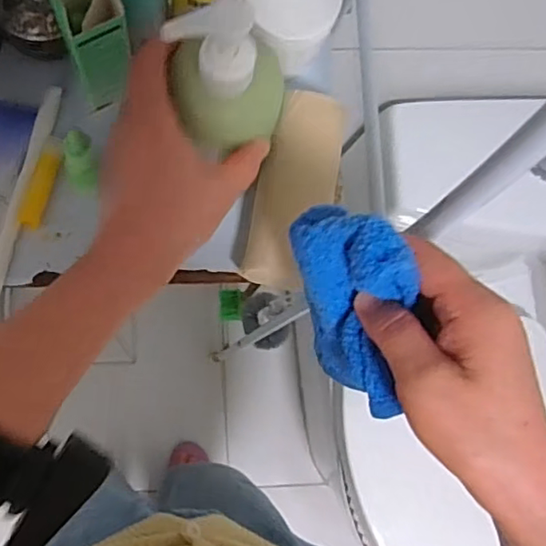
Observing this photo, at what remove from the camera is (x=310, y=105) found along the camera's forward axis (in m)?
0.442

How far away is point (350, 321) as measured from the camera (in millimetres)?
315

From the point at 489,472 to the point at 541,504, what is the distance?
0.076 ft

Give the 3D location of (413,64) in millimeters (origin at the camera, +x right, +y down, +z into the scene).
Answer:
(156, -240, 726)

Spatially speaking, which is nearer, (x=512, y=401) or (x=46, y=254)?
(x=512, y=401)

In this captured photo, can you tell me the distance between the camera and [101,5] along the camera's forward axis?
37.4 cm

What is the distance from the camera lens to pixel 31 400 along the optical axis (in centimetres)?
29.0

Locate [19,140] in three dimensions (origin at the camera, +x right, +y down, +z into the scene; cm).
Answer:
(-19.9, -10.4, 43.7)

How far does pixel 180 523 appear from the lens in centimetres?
39.8

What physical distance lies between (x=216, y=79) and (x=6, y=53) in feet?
0.801

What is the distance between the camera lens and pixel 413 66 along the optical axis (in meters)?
0.728

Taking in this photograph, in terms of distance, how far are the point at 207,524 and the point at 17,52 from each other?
398mm

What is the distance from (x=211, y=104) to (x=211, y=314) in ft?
3.418

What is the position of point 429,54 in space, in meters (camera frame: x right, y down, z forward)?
(0.171, -0.247, 0.715)

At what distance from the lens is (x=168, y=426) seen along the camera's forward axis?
4.210 feet

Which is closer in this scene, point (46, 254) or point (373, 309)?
point (373, 309)

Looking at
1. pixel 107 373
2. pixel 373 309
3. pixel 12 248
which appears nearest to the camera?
pixel 373 309

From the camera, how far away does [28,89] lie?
452 mm

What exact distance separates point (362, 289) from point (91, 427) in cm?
105.2

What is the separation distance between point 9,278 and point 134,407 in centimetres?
90.7

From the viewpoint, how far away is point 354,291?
1.021 ft

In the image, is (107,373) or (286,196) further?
(107,373)

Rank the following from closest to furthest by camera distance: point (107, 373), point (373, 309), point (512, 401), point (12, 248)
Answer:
point (512, 401), point (373, 309), point (12, 248), point (107, 373)
